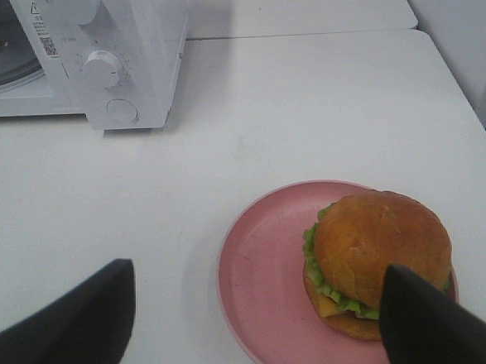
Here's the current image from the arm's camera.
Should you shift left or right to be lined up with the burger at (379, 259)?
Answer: right
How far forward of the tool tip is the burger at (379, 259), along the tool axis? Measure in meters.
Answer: around 0.15 meters
